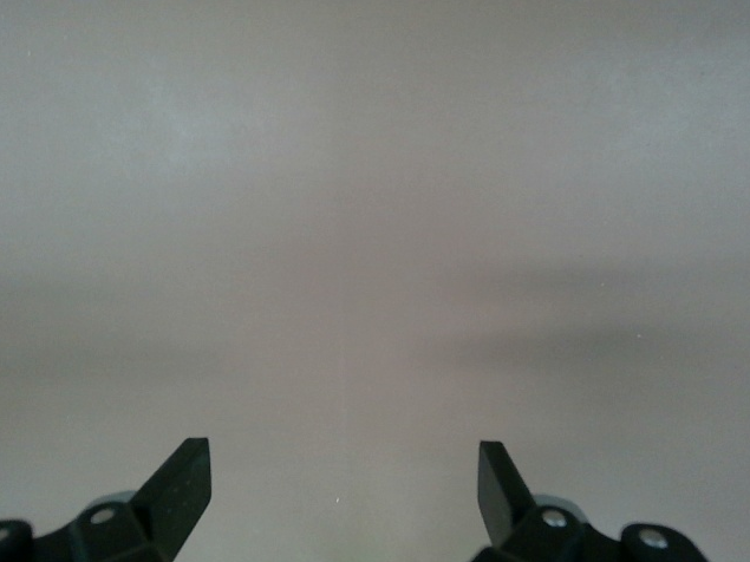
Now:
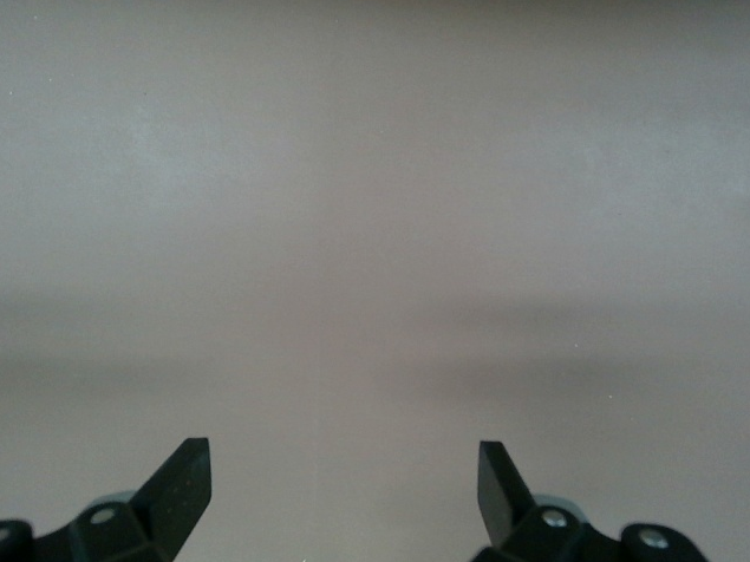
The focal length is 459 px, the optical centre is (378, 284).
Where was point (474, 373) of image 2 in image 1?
[498, 315]
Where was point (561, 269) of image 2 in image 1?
[586, 205]
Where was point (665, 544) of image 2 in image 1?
on the gripper
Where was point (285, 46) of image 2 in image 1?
out of view
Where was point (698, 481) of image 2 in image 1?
[731, 418]
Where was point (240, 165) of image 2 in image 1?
[255, 114]
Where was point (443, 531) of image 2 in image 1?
[471, 470]
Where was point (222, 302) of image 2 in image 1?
[246, 253]
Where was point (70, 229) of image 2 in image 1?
[96, 187]
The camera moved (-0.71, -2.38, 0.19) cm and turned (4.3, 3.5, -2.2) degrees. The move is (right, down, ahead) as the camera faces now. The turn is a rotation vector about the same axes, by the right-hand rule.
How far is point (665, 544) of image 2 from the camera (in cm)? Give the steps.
In image 1: it moves with the camera, so can't triangulate
Depth ≈ 9.2 cm
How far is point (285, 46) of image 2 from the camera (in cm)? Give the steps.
In image 1: out of view, so can't triangulate
Depth ≈ 47.4 cm
